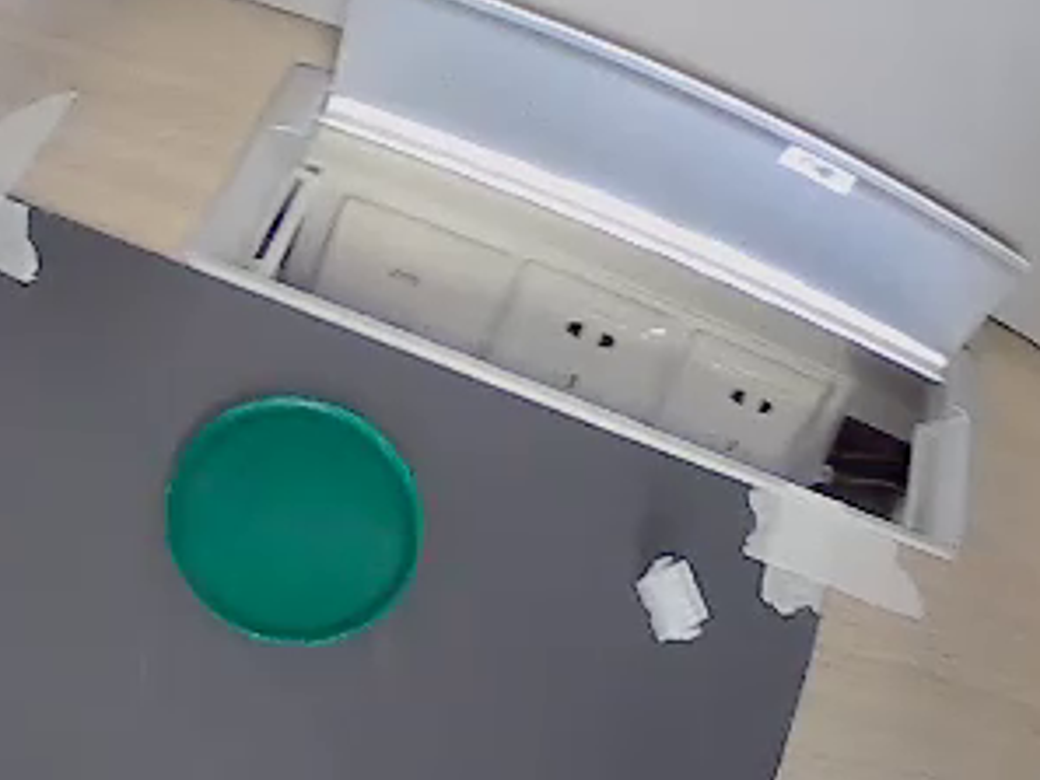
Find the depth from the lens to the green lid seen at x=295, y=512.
33.2 cm

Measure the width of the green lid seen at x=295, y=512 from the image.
8.6 cm

